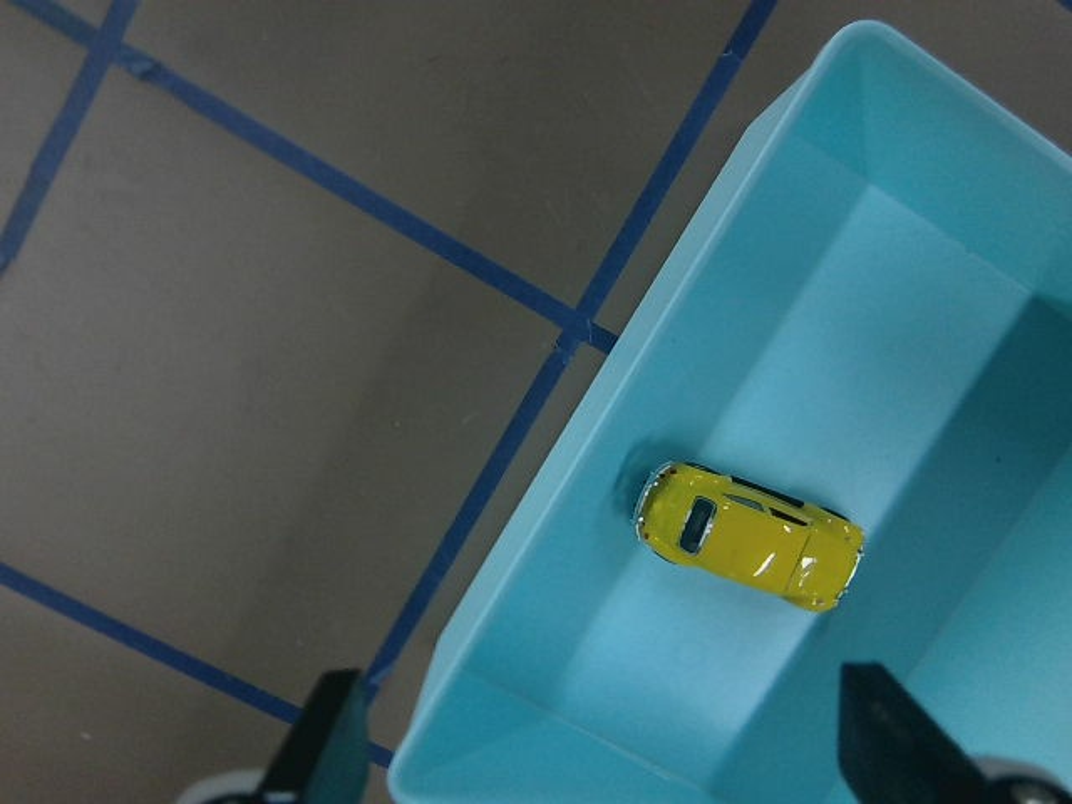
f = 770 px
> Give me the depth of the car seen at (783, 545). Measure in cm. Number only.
34.4
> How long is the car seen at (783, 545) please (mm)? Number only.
107
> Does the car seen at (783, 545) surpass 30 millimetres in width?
yes
